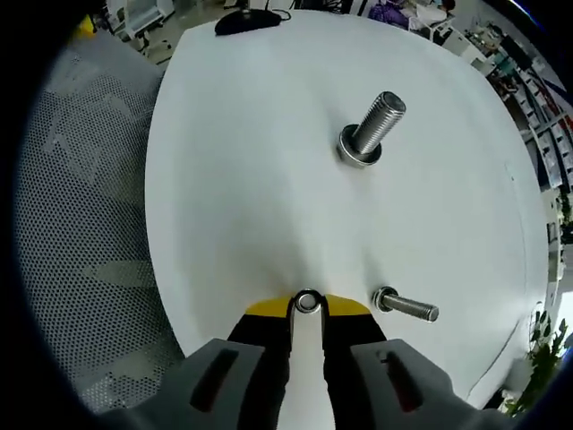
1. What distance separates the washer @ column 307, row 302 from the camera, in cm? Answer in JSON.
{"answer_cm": 12.4}
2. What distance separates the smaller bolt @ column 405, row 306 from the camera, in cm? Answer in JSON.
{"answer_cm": 9.5}
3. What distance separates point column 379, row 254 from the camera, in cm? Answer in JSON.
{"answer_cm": 13.9}
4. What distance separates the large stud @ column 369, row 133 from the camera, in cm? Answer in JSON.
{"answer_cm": 11.6}
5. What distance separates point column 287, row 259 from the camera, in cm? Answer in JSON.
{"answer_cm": 13.1}
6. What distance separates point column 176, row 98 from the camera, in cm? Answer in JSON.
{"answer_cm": 15.0}
